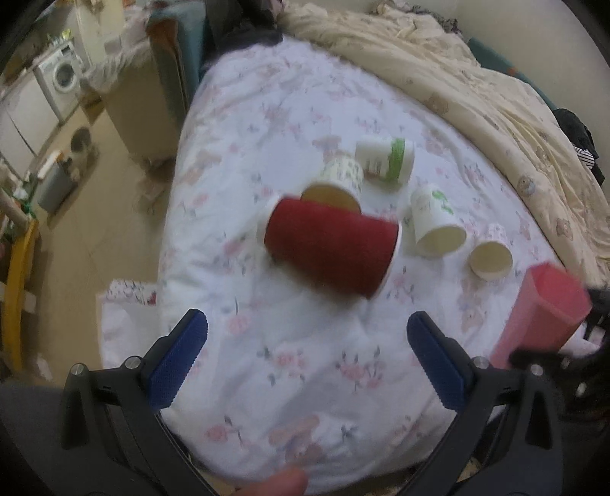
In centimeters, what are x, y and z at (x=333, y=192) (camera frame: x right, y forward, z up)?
(2.8, 23.9, 5.5)

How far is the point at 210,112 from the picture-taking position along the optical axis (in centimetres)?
34.0

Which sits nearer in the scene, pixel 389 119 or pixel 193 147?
pixel 193 147

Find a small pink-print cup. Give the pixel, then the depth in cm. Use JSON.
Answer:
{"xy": [491, 252], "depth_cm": 25.7}

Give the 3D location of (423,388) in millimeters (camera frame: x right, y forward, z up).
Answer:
(133, 206, -163)

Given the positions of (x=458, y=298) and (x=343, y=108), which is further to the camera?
(x=343, y=108)

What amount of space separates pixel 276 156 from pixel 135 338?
21.55 inches

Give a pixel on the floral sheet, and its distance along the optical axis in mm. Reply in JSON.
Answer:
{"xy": [305, 114], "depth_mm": 378}

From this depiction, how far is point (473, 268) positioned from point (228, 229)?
13.56 inches

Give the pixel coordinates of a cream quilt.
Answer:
(476,76)

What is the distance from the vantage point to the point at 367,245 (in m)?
0.198

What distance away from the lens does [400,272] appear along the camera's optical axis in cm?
27.6

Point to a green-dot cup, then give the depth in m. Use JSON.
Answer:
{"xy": [434, 221], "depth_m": 0.249}

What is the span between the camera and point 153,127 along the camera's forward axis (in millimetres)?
618

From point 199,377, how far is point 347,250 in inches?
7.05

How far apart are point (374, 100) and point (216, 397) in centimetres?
59.1

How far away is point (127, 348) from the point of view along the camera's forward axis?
1.391 feet

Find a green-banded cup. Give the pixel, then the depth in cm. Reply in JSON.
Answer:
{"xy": [384, 162], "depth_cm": 29.7}

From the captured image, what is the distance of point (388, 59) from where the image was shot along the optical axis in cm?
45.4

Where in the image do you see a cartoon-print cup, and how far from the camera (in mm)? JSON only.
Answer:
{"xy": [339, 184], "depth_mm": 236}

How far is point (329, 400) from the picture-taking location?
7.71 inches

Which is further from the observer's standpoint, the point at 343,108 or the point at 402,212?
the point at 343,108

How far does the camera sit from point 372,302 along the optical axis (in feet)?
0.839
